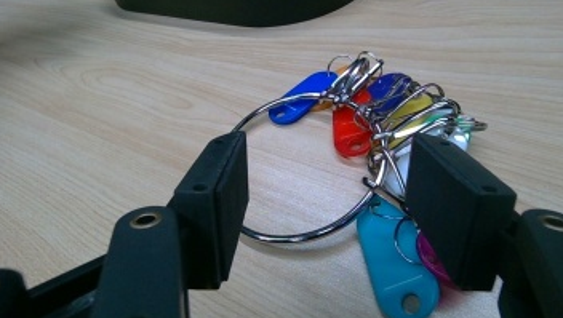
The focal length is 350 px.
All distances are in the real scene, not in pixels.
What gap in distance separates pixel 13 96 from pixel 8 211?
0.13 metres

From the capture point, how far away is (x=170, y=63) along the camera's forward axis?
0.862 ft

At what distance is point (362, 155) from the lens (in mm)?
165

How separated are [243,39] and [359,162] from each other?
0.502ft

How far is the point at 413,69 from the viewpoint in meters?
0.20

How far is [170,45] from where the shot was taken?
11.12 inches

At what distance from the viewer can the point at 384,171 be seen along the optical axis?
14.0 cm

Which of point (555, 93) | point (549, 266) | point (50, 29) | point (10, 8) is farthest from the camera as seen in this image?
point (10, 8)

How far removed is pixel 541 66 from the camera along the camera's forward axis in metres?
0.18

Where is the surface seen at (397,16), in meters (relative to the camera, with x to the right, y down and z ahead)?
(0.084, -0.103, 0.243)

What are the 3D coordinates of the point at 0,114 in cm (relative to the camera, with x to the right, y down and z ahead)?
(-20.5, -3.3, 26.4)

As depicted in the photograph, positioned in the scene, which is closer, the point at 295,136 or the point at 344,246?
the point at 344,246

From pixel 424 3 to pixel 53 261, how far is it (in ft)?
0.91

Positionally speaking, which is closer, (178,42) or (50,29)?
(178,42)

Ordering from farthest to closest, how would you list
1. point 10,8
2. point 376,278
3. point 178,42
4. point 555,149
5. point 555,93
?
point 10,8, point 178,42, point 555,93, point 555,149, point 376,278

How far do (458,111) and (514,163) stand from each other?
0.03 meters

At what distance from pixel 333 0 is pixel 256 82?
0.10 meters

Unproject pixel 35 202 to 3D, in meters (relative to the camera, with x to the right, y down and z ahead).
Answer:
(-0.131, 0.023, 0.193)

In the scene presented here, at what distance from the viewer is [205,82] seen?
0.777 feet

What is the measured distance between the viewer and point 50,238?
0.569ft

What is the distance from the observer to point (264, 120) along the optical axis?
0.646 ft

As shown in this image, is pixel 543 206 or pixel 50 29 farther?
pixel 50 29

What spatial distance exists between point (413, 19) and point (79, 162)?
23.4 cm
